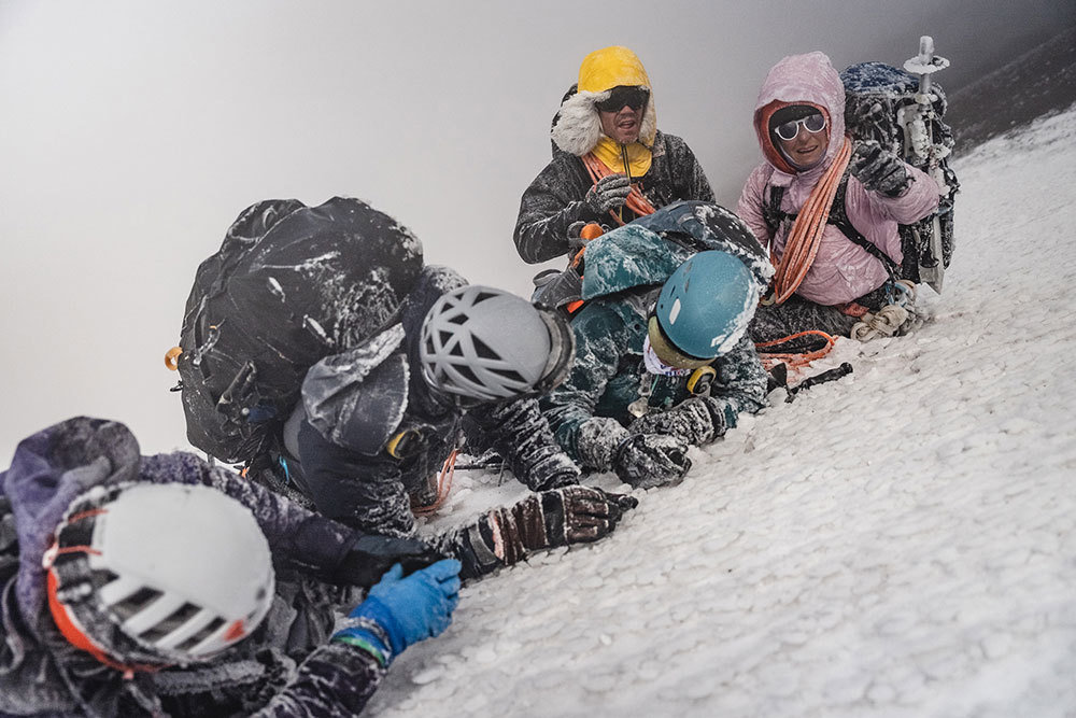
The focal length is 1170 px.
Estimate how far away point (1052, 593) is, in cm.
137.9
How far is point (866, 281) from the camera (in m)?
2.748
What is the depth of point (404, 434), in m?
1.809
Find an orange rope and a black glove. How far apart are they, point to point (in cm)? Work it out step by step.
Orange rope: pixel (807, 230), depth ≈ 270.1 cm
Black glove: pixel (540, 525), depth ≈ 186.7 cm
Difference in the image plane ≈ 83.5 cm
Depth difference = 270.1 − 186.7 = 83.4 cm
Straight-line distance = √(difference in the image plane² + depth difference²) = √(83.5² + 83.4²) = 118.0 cm
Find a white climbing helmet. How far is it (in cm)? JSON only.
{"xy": [157, 574], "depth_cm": 129.2}
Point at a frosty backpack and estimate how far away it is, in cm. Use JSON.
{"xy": [283, 313], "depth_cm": 184.9}
